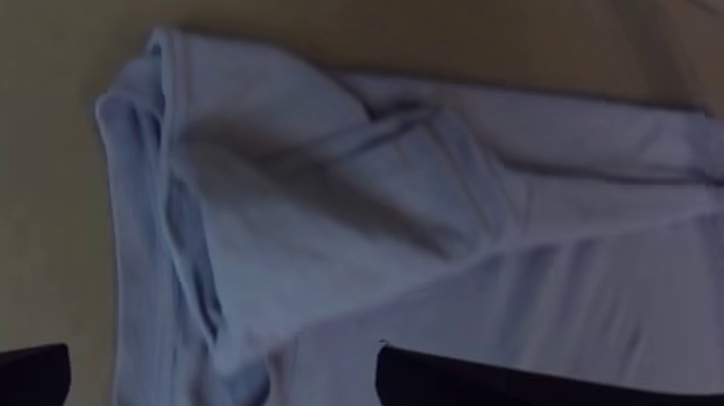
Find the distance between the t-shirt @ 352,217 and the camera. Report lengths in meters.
Roughly 0.245 m.
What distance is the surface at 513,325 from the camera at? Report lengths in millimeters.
Roughly 308 mm.
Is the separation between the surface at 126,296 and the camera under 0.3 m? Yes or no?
Yes.
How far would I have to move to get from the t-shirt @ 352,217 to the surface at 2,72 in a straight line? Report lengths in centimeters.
Roughly 19.2 cm.
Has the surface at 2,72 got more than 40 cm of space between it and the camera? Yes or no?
No.
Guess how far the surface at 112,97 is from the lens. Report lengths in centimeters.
Roughly 23.1 cm.
